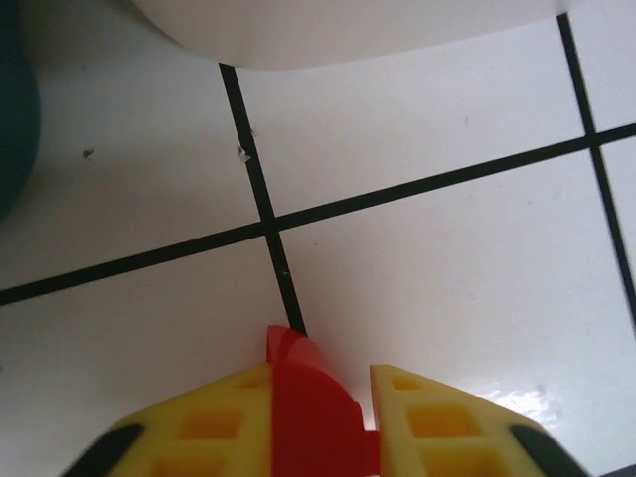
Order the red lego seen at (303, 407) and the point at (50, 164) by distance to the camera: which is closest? the red lego seen at (303, 407)
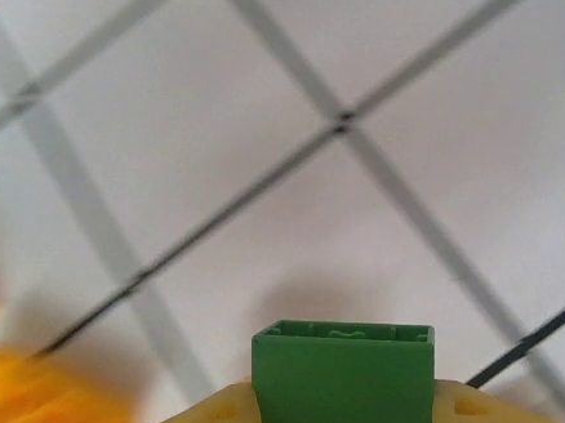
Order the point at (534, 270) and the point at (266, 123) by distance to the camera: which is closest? the point at (534, 270)
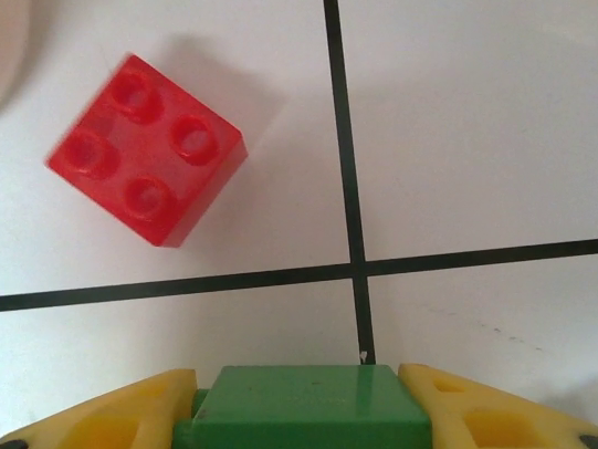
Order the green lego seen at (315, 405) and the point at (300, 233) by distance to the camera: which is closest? the green lego seen at (315, 405)
